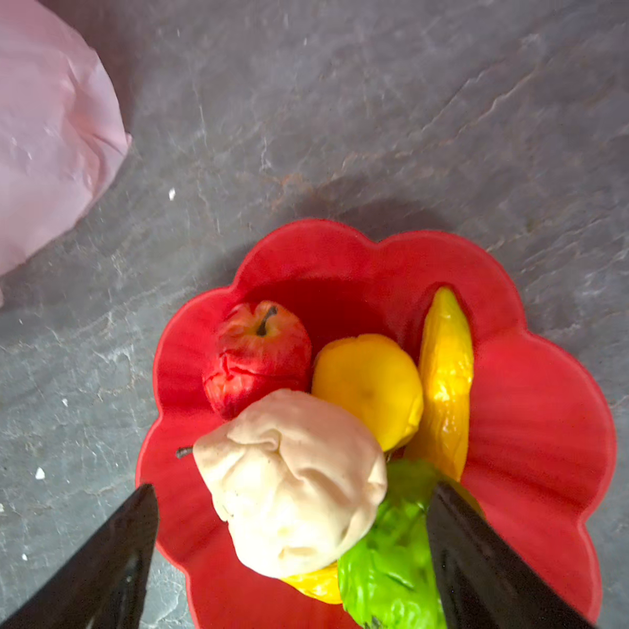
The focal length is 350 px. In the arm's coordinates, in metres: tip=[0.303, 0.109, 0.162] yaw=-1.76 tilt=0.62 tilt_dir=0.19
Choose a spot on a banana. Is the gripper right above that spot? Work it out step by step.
Banana: pixel (446, 381)
Going straight down, the gripper lands at: (309, 463)
Error right in the image ≈ 0.062 m
Error up in the image ≈ 0.022 m
Image right, in the arm's axes = (cos(yaw), sin(yaw)) = (cos(-1.76), sin(-1.76)) = (-0.188, -0.982)
Image up, in the arm's axes = (-sin(yaw), cos(yaw)) = (0.982, -0.188)
Move = error right × image right + error up × image up = 0.062 × (-0.188, -0.982) + 0.022 × (0.982, -0.188) = (0.010, -0.065) m
New position = tip + move = (0.303, 0.109) + (0.010, -0.065) = (0.313, 0.044) m
Distance to move = √(0.010² + (-0.065)²) = 0.066 m
Lined up (within 0.02 m)? 0.066 ≥ 0.02, so no
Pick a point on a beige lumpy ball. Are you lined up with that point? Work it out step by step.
Beige lumpy ball: pixel (292, 478)
Going straight down, the gripper lands at: (309, 463)
Error right in the image ≈ -0.006 m
Error up in the image ≈ -0.004 m
Image right, in the arm's axes = (cos(yaw), sin(yaw)) = (cos(-1.76), sin(-1.76)) = (-0.188, -0.982)
Image up, in the arm's axes = (-sin(yaw), cos(yaw)) = (0.982, -0.188)
Move = error right × image right + error up × image up = -0.006 × (-0.188, -0.982) + (-0.004) × (0.982, -0.188) = (-0.003, 0.007) m
New position = tip + move = (0.303, 0.109) + (-0.003, 0.007) = (0.300, 0.116) m
Distance to move = √((-0.003)² + 0.007²) = 0.008 m
Lined up (within 0.02 m)? 0.008 < 0.02, so yes
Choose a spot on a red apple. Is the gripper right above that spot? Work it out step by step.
Red apple: pixel (256, 354)
Going straight down, the gripper lands at: (309, 463)
Error right in the image ≈ -0.033 m
Error up in the image ≈ 0.036 m
Image right, in the arm's axes = (cos(yaw), sin(yaw)) = (cos(-1.76), sin(-1.76)) = (-0.188, -0.982)
Image up, in the arm's axes = (-sin(yaw), cos(yaw)) = (0.982, -0.188)
Move = error right × image right + error up × image up = -0.033 × (-0.188, -0.982) + 0.036 × (0.982, -0.188) = (0.042, 0.026) m
New position = tip + move = (0.303, 0.109) + (0.042, 0.026) = (0.345, 0.135) m
Distance to move = √(0.042² + 0.026²) = 0.049 m
Lined up (within 0.02 m)? 0.049 ≥ 0.02, so no
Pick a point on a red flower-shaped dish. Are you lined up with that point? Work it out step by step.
Red flower-shaped dish: pixel (542, 408)
Going straight down, the gripper lands at: (309, 463)
Error right in the image ≈ 0.110 m
Error up in the image ≈ 0.009 m
Image right, in the arm's axes = (cos(yaw), sin(yaw)) = (cos(-1.76), sin(-1.76)) = (-0.188, -0.982)
Image up, in the arm's axes = (-sin(yaw), cos(yaw)) = (0.982, -0.188)
Move = error right × image right + error up × image up = 0.110 × (-0.188, -0.982) + 0.009 × (0.982, -0.188) = (-0.012, -0.110) m
New position = tip + move = (0.303, 0.109) + (-0.012, -0.110) = (0.291, -0.001) m
Distance to move = √((-0.012)² + (-0.110)²) = 0.111 m
Lined up (within 0.02 m)? 0.111 ≥ 0.02, so no
